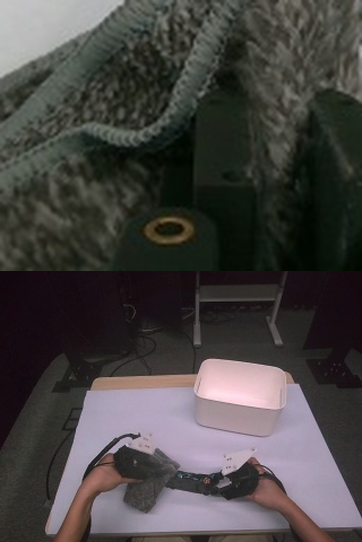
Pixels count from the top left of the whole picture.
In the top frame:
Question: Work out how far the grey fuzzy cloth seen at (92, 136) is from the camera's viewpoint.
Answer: 13.0 centimetres

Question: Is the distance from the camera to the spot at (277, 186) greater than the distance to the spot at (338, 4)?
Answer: no

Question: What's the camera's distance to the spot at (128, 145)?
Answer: 12.3 centimetres

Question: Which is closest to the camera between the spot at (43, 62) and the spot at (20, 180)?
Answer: the spot at (20, 180)

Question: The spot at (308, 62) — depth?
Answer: 11.2 centimetres

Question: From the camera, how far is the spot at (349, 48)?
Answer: 12.6 centimetres

